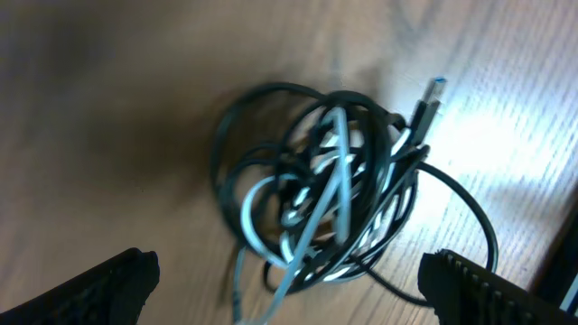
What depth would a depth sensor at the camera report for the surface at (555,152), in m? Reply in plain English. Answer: The z-distance from the camera to the surface at (555,152) is 0.204 m.
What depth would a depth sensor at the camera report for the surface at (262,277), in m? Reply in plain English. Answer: The z-distance from the camera to the surface at (262,277) is 0.225 m.
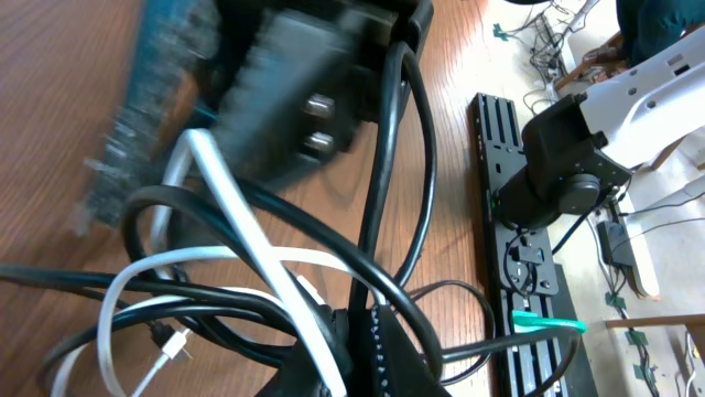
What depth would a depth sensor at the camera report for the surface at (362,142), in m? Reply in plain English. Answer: The z-distance from the camera to the surface at (362,142) is 0.461 m.
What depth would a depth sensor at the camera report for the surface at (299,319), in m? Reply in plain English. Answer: The z-distance from the camera to the surface at (299,319) is 0.073 m.
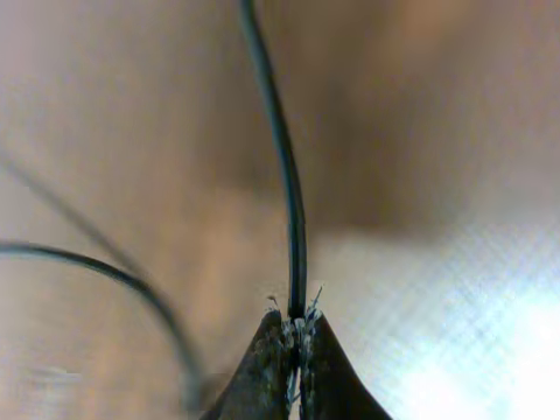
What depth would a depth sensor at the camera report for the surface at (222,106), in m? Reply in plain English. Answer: The z-distance from the camera to the surface at (222,106) is 0.140 m.
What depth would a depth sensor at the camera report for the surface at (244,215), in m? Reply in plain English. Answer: The z-distance from the camera to the surface at (244,215) is 0.145 m.
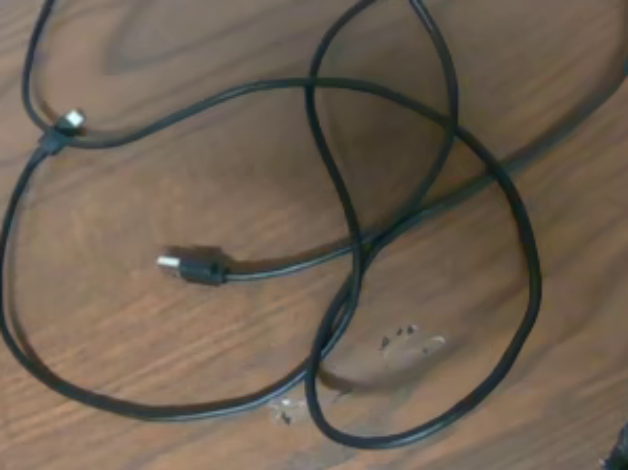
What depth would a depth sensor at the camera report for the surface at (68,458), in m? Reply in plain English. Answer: The z-distance from the camera to the surface at (68,458) is 0.311 m.
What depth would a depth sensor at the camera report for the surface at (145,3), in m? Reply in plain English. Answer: The z-distance from the camera to the surface at (145,3) is 0.385 m.
